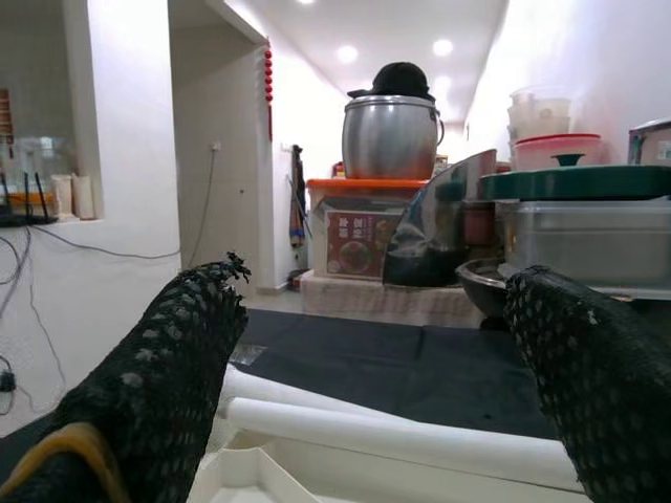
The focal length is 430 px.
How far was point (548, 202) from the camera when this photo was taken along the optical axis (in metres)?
0.682

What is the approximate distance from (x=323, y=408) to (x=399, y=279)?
2.471 feet

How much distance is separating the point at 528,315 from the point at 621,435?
1.12 inches

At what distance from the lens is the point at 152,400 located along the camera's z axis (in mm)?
61

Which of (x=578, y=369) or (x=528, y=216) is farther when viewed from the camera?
(x=528, y=216)

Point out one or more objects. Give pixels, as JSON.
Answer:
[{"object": "clear storage box", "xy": [363, 243]}]

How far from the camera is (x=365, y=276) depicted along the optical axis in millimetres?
1144

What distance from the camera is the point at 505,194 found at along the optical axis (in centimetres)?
74.5

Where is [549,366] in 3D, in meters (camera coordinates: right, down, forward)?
(0.040, 0.022, 0.081)

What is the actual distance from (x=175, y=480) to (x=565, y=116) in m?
1.434

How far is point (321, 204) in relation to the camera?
1165 millimetres

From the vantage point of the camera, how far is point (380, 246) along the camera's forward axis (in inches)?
44.00

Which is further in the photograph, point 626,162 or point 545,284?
point 626,162

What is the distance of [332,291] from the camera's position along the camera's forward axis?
1145mm

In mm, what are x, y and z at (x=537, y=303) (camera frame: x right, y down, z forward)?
(40, 11, 86)

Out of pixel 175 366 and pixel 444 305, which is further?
pixel 444 305

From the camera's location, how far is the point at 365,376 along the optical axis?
21.96 inches
